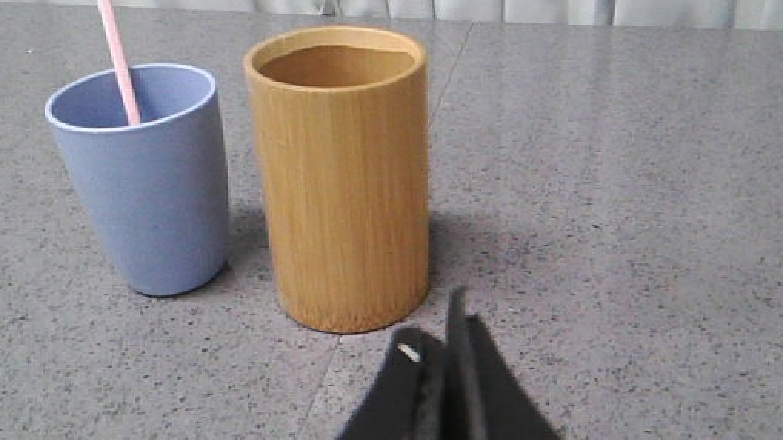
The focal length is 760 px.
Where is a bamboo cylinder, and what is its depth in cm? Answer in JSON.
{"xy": [334, 91], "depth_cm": 30.9}
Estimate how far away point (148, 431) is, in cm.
32.4
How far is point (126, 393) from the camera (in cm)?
34.3
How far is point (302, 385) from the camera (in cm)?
34.4
